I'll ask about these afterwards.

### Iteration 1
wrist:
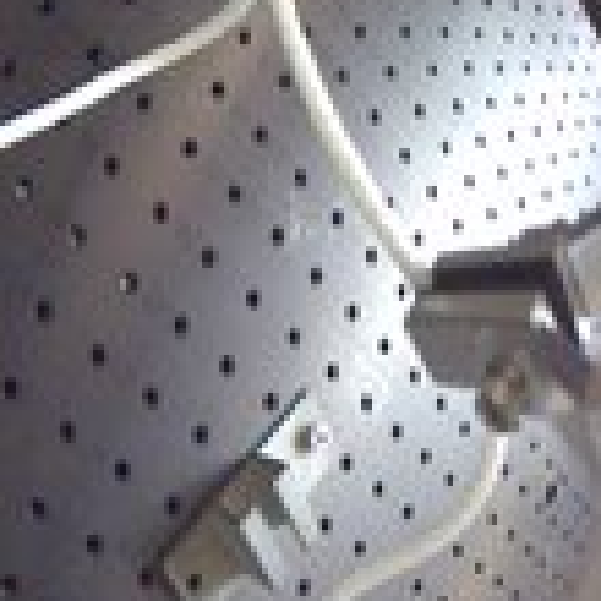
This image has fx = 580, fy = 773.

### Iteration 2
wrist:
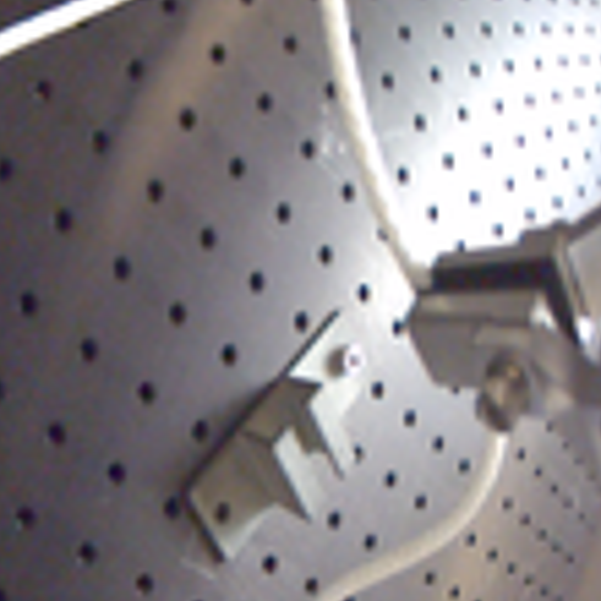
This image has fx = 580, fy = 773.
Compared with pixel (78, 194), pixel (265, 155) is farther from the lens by 42mm.
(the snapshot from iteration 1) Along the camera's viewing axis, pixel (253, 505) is 220mm out.
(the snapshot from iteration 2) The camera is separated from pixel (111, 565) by 193mm.
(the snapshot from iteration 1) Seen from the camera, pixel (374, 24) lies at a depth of 293mm.
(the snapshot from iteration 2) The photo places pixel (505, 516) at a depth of 324mm.
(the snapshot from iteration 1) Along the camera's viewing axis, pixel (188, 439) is 227mm out.
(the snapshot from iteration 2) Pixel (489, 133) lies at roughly 310mm from the camera.
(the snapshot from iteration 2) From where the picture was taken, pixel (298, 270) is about 238mm away.
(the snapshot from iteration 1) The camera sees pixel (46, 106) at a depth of 197mm.
